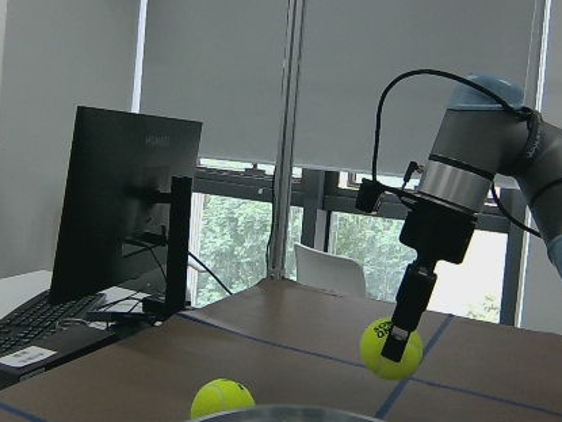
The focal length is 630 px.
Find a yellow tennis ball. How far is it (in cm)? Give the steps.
Pixel: (218, 395)
Opposite edges: (192, 401), (248, 389)
Size in pixels = √((248 - 192)² + (401 - 389)²) = 57 px
Real size ≈ 5.9 cm
Depth = focal length × real size / size in pixels = 630 × 5.9 / 57 = 65.2 cm
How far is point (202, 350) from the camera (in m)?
0.924
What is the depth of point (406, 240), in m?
0.696
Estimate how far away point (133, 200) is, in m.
1.161
